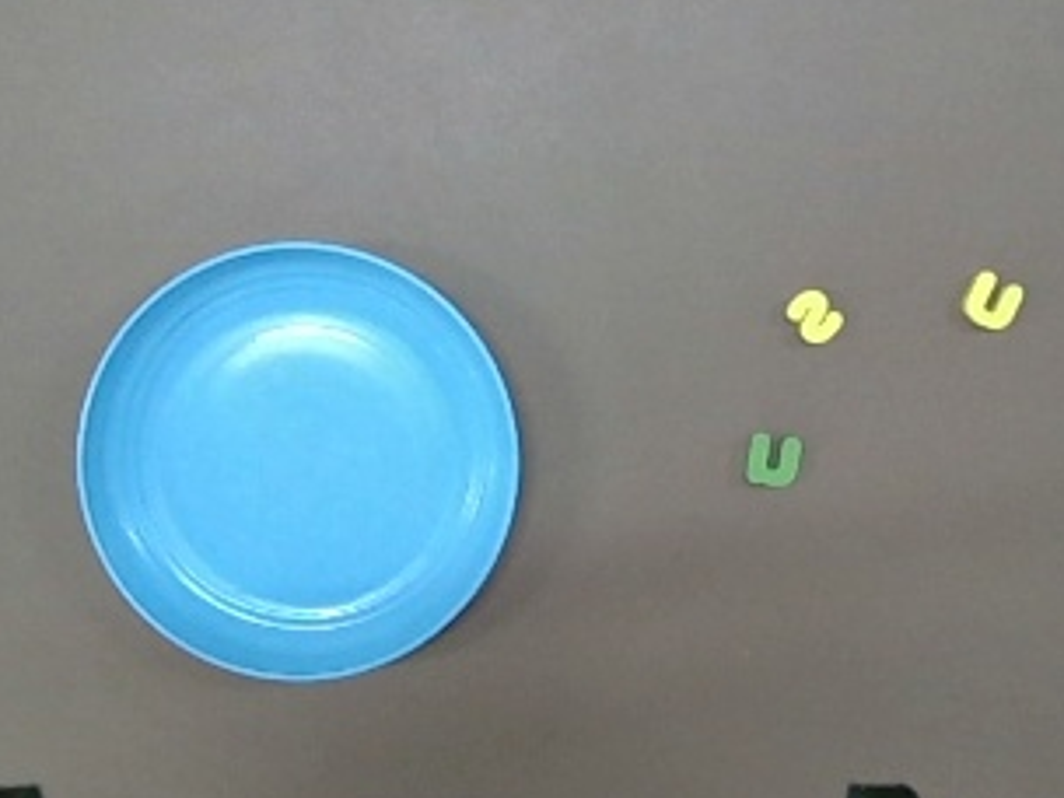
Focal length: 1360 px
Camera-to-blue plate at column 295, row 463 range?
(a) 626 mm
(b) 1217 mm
a
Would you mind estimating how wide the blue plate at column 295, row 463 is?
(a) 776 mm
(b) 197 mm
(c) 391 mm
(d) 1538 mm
b
